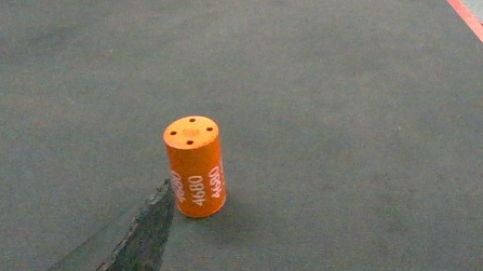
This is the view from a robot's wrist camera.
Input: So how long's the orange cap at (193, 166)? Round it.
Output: 9 centimeters
